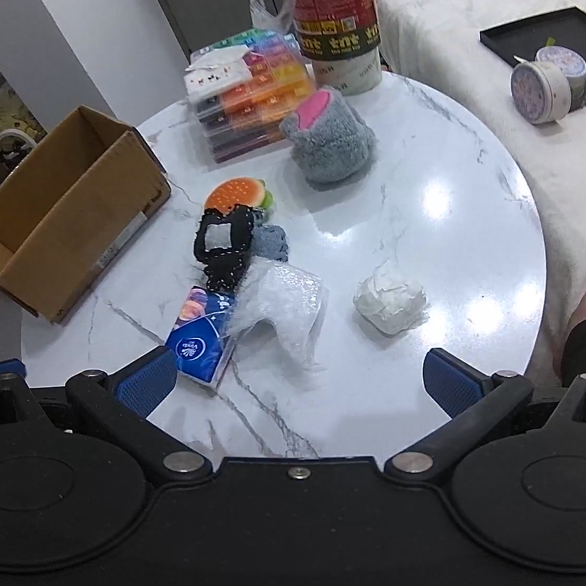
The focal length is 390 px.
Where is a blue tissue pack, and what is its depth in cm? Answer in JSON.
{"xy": [200, 340], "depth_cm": 28.2}
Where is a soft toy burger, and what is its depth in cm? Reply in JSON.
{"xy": [236, 194], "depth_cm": 34.6}
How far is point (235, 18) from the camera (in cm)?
165.2
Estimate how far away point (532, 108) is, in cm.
65.8
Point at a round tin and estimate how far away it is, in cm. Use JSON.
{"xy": [545, 89], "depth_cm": 59.5}
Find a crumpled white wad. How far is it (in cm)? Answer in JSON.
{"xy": [390, 303], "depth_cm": 25.7}
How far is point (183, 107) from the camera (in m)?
0.519
